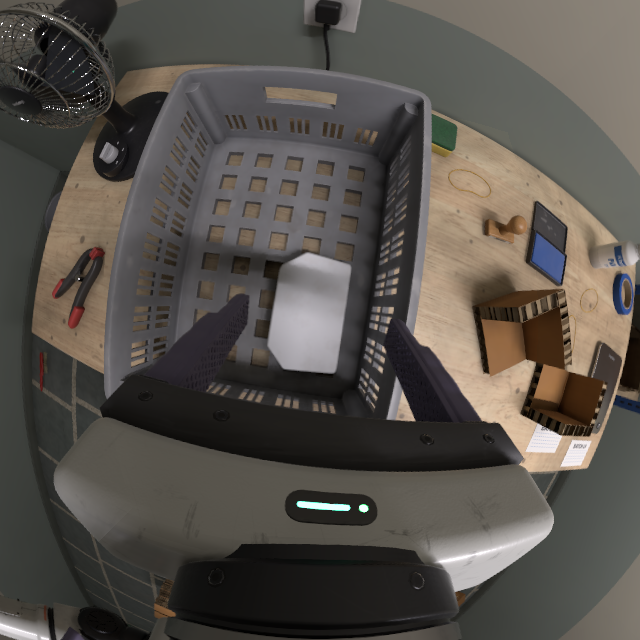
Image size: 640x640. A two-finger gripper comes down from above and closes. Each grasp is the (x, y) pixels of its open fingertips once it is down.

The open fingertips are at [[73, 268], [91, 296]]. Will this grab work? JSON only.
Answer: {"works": true}

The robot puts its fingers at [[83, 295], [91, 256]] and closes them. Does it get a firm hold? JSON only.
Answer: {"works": false, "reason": "too_narrow"}

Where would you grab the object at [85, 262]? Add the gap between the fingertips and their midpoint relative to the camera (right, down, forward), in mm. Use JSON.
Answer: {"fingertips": [[65, 274], [90, 295]], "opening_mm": 90, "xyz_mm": [-450, -65, 373]}

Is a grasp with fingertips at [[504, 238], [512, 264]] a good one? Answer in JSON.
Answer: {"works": false, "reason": "misses"}

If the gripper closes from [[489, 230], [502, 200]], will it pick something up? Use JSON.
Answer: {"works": false, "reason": "misses"}

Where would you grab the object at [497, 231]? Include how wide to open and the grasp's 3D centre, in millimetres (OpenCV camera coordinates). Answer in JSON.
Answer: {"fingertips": [[508, 214], [515, 240]], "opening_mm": 43, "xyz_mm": [314, -152, 361]}

